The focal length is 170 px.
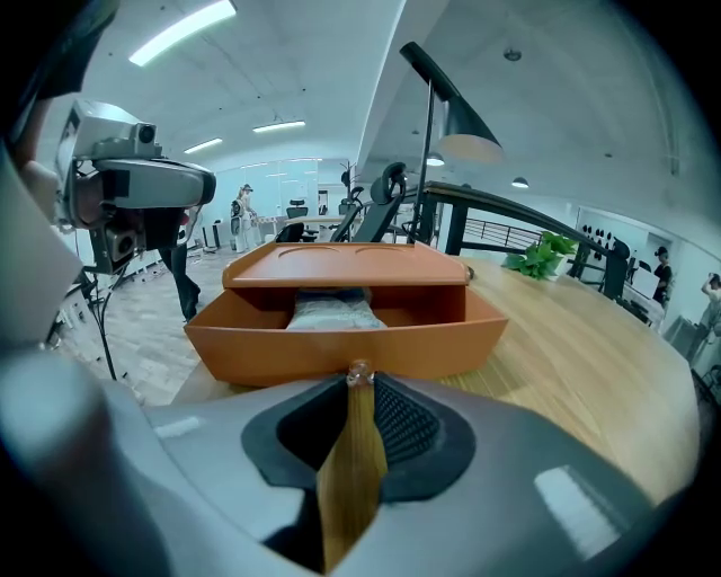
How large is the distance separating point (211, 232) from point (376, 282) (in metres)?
6.030

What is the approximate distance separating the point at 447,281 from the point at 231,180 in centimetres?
592.3

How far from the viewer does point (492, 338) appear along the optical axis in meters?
0.123

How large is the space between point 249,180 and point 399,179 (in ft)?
16.931

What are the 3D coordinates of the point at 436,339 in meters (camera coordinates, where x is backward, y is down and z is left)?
(-0.117, 0.037, -0.057)

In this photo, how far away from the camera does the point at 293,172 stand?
4.043m

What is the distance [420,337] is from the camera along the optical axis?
0.115m

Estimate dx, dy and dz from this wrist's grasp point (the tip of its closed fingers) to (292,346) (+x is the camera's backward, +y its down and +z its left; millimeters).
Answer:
(-2, -14, 39)

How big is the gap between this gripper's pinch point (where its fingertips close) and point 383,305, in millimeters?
128

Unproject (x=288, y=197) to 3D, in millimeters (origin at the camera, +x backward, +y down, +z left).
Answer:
(-4260, -2551, 1964)

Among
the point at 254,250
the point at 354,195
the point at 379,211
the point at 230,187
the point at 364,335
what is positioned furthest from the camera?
the point at 230,187

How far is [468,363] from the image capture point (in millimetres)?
131

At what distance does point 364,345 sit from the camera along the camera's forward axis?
0.112m

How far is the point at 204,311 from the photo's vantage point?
0.374 ft

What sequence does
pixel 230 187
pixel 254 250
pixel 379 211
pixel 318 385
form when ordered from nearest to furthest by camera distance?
pixel 318 385
pixel 254 250
pixel 379 211
pixel 230 187

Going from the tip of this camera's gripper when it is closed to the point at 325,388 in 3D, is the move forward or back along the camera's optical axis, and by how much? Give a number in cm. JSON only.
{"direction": "back", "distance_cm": 2.2}

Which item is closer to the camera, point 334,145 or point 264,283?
point 264,283

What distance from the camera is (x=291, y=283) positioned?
0.143 metres

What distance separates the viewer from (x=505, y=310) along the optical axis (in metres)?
0.241

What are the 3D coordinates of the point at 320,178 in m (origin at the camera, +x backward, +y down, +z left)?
(-4.349, -3.164, 1.109)

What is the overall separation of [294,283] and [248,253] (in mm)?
90

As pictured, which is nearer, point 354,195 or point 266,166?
point 354,195

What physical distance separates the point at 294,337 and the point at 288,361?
0.022 meters

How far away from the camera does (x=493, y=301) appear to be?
0.885 ft

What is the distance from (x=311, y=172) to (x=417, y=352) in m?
5.371

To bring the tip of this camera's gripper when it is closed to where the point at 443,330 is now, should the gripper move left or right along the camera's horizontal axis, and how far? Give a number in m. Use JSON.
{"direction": "right", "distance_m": 0.068}

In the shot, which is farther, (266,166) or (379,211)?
(266,166)
